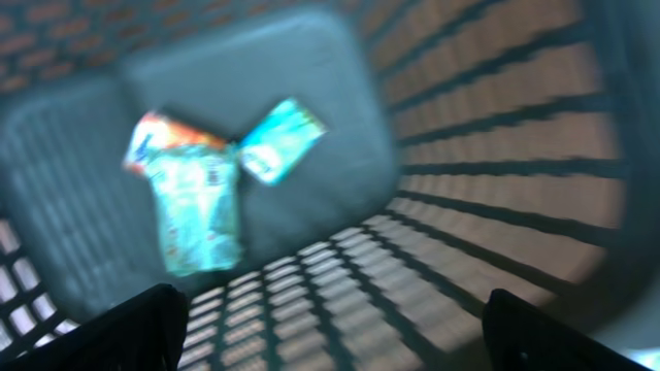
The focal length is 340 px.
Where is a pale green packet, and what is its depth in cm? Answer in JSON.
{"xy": [191, 170], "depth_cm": 30.3}
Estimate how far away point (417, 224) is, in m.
0.294
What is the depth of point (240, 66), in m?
0.336
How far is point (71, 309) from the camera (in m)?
0.310
